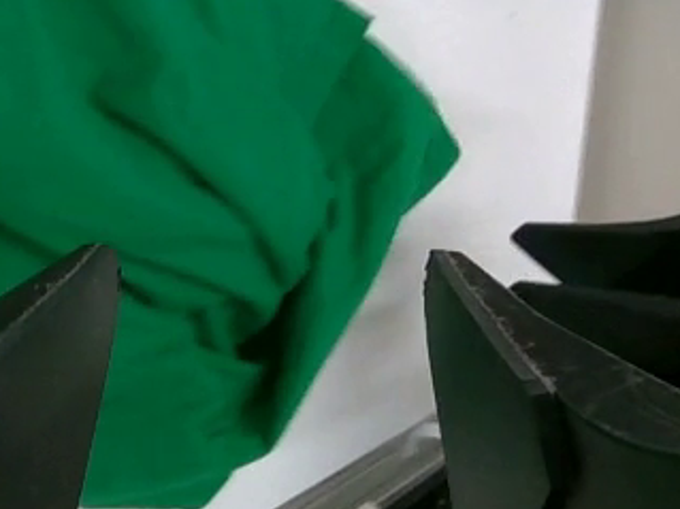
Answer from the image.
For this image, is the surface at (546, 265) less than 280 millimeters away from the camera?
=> No.
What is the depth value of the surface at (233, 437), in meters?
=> 0.43 meters.
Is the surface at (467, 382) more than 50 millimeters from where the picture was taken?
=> Yes.
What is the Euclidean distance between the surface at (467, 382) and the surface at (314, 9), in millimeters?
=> 333 millimeters.
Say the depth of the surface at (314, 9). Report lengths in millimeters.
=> 415 millimeters.
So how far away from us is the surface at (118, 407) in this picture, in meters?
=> 0.37 meters.
